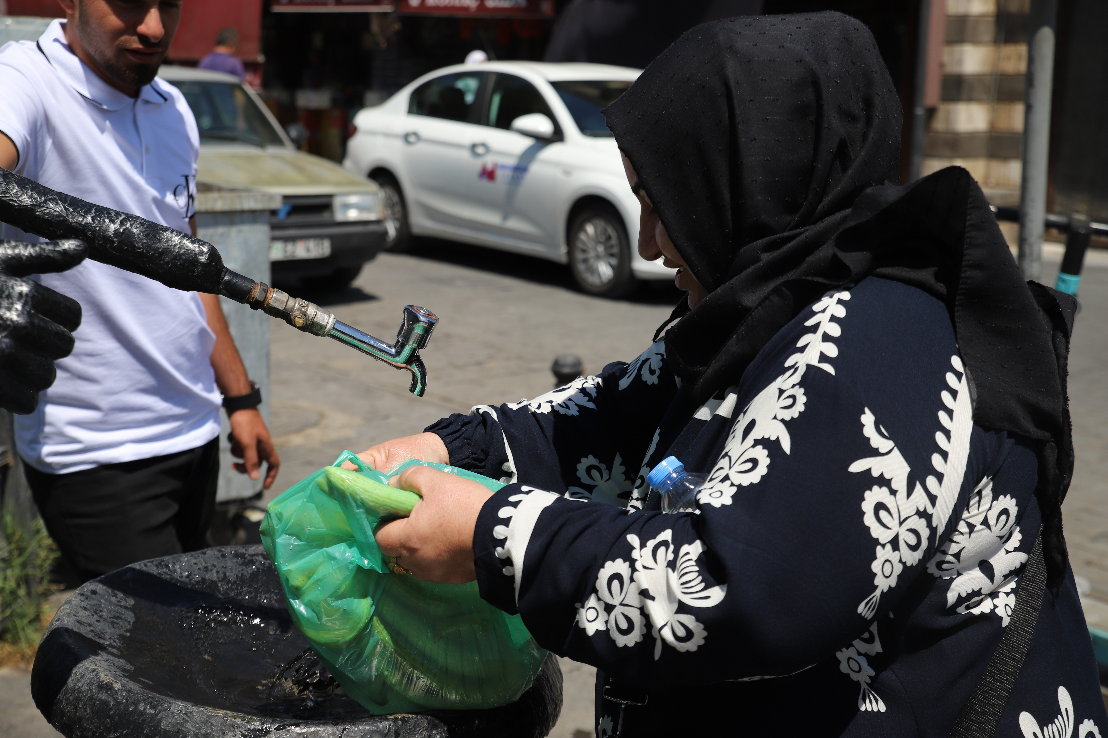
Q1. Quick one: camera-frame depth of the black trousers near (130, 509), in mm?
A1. approx. 3130 mm

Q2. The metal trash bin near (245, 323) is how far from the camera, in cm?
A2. approx. 480.8 cm

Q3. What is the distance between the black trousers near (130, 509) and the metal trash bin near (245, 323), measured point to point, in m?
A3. approx. 1.730 m

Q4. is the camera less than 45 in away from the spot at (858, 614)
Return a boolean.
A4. false

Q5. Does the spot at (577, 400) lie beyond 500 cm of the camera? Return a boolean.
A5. false

